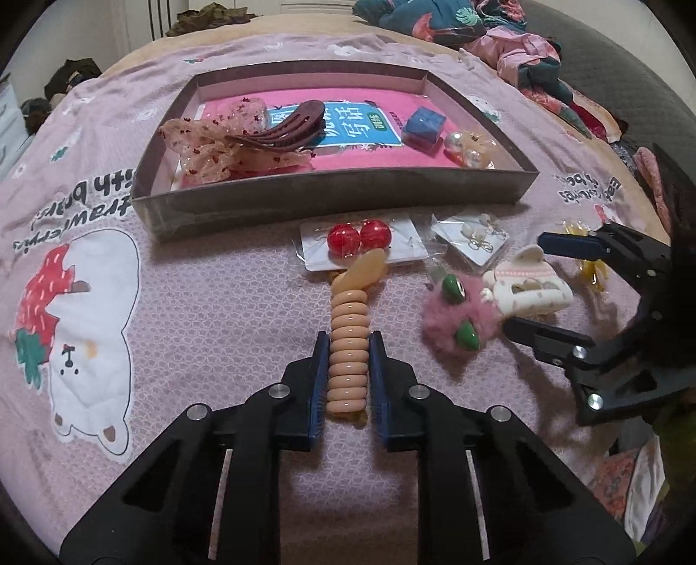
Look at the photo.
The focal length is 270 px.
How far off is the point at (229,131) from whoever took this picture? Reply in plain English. The point at (229,131) has a depth from the camera of 15.9 centimeters.
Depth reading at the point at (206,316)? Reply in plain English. The camera is separated from the point at (206,316) by 11.9 centimeters.
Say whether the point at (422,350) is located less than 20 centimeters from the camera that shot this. yes
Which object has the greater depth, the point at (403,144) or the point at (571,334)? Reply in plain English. From the camera's viewpoint, the farther of the point at (403,144) and the point at (571,334) is the point at (403,144).
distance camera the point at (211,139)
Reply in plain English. The point at (211,139) lies at roughly 14.8 centimeters from the camera.
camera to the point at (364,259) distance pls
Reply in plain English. The point at (364,259) has a depth from the camera of 13.1 centimeters.
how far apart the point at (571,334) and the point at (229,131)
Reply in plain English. The distance from the point at (571,334) to the point at (229,131) is 24.8 centimeters.
